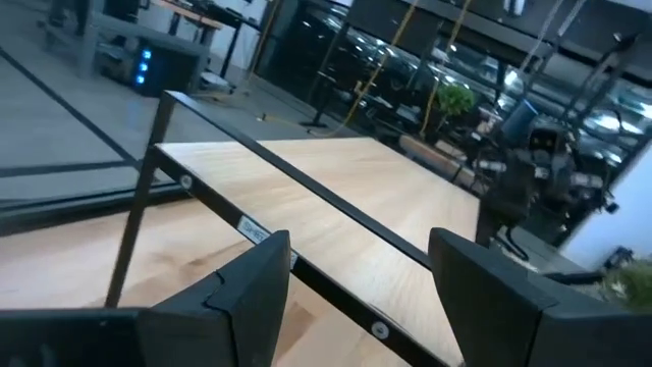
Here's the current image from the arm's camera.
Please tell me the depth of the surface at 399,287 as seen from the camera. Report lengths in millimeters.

~174mm

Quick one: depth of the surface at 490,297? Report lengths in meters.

~0.072m

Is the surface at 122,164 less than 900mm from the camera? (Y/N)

N

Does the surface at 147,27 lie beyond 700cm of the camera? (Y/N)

N

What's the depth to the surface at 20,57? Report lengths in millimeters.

~2456mm

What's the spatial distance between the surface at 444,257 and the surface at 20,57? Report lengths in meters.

~3.474m

